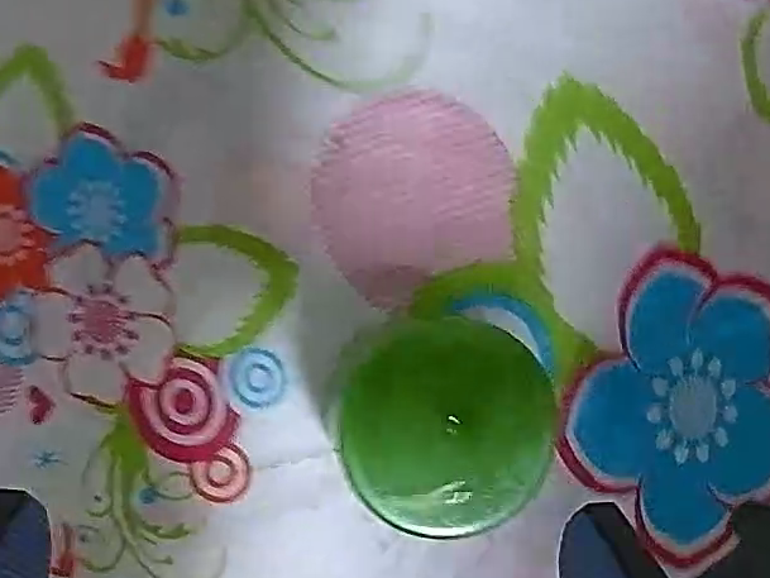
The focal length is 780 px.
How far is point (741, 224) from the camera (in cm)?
20.9
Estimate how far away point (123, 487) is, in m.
0.210
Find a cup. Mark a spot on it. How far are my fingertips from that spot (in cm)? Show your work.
Where the fingertips would meet: at (297, 500), depth ≈ 13.1 cm
Cup: at (446, 426), depth ≈ 16.3 cm
Forward = object depth - fingertip depth = 16.3 - 13.1 = 3.2 cm
Right of the fingertips ≈ 3.2 cm
Down from the fingertips ≈ -0.7 cm
Distance = √(forward² + right² + down²) = √(3.2² + 3.2² + (-0.7)²) = 4.6 cm
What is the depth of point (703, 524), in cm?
21.0
